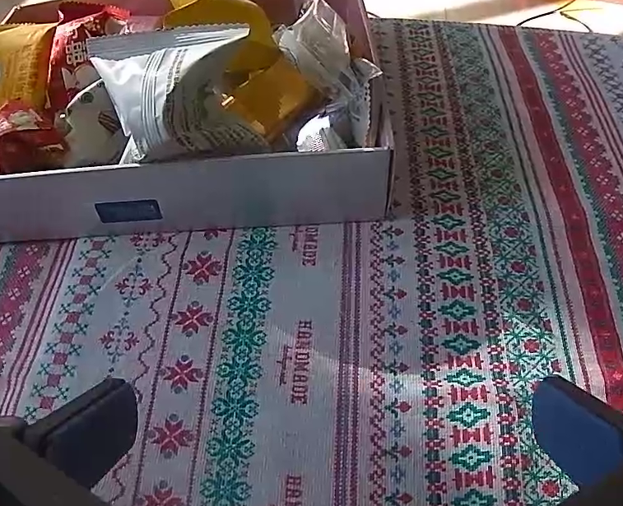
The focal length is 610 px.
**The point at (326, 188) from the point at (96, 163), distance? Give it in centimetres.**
12.5

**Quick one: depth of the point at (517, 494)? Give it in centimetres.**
21.0

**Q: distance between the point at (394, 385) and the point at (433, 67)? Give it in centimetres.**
23.7

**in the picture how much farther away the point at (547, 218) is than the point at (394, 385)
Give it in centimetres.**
5.8

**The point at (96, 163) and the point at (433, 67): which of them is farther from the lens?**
point at (433, 67)

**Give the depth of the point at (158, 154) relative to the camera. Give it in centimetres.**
26.1

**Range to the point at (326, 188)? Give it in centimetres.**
28.3

